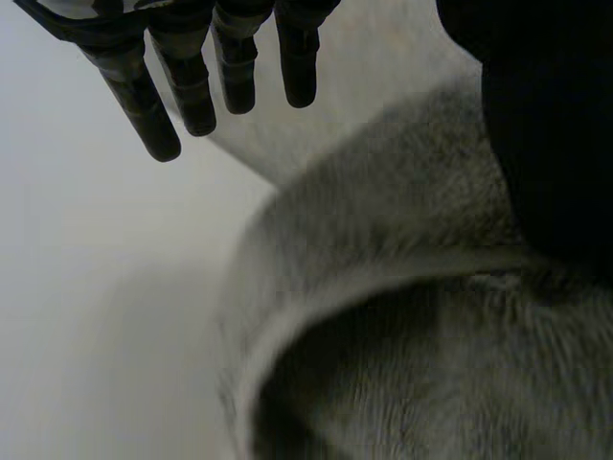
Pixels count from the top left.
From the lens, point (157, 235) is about 46.2 cm away.
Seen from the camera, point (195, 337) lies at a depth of 47.2 cm.
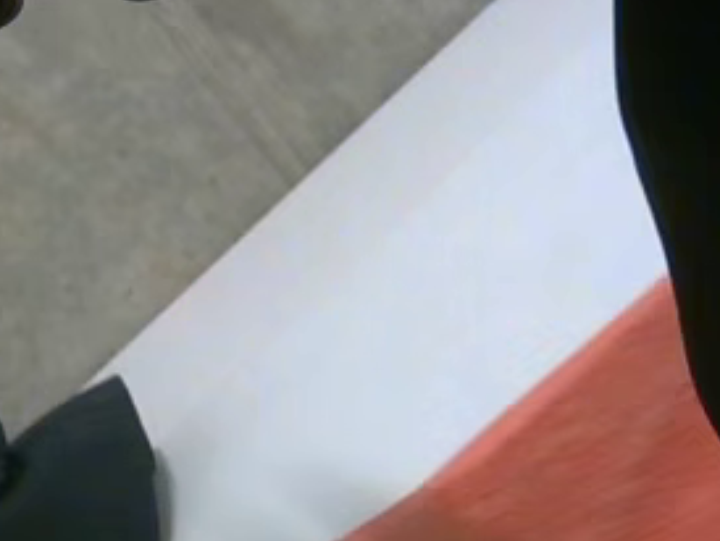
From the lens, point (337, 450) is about 34.9 cm away.
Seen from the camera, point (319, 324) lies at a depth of 44.9 cm.
